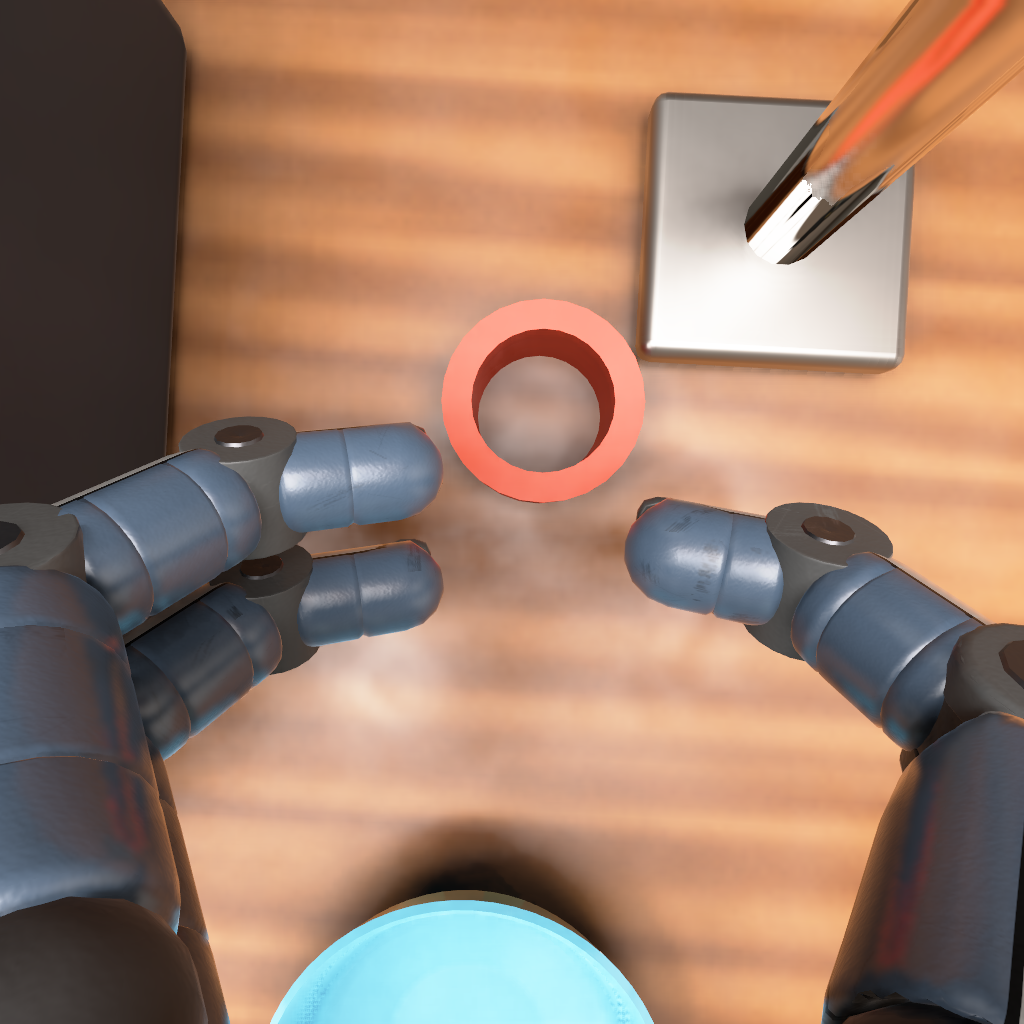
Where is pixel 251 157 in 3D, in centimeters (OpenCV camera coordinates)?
(-7.2, -9.8, 18.5)

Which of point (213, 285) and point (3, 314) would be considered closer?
point (3, 314)

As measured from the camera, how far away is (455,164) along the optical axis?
18.5cm

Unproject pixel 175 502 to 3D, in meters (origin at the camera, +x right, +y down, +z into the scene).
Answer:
(-0.042, -0.001, 0.083)

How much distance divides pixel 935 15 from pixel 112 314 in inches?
6.49

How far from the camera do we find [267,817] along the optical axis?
186mm

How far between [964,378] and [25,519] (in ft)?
0.703

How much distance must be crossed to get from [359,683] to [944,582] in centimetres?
16.5

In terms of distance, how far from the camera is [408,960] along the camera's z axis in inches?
6.98

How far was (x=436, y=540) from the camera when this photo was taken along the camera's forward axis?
18.6cm

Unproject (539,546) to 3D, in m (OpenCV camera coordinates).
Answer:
(0.008, 0.010, 0.185)

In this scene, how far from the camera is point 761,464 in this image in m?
0.185

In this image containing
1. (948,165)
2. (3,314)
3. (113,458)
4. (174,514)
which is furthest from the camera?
(948,165)

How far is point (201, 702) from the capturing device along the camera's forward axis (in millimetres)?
92

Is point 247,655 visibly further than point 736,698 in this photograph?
No

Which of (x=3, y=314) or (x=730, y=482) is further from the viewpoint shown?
(x=730, y=482)

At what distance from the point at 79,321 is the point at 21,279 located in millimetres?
17

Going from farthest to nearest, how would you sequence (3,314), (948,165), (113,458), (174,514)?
1. (948,165)
2. (113,458)
3. (3,314)
4. (174,514)

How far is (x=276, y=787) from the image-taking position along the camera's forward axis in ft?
0.611

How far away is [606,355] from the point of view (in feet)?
0.516

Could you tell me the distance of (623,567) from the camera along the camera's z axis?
0.608 ft

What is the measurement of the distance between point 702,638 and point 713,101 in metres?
0.142

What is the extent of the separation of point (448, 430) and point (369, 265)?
0.202 ft
